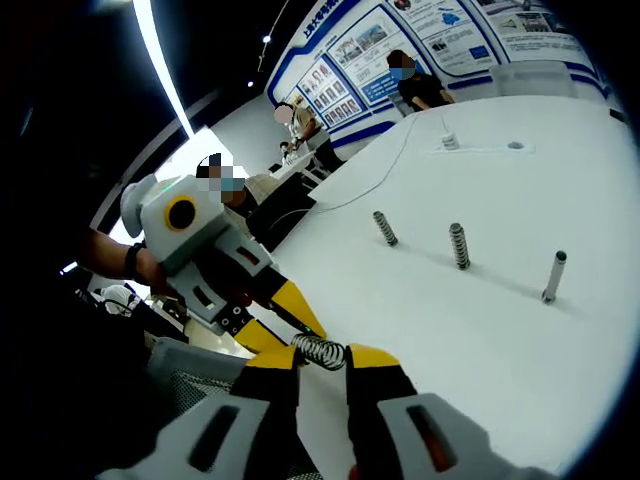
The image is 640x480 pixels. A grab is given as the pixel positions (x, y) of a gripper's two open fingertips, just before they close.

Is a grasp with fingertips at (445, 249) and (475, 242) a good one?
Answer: Yes

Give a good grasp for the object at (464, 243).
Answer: [[444, 252], [476, 243]]

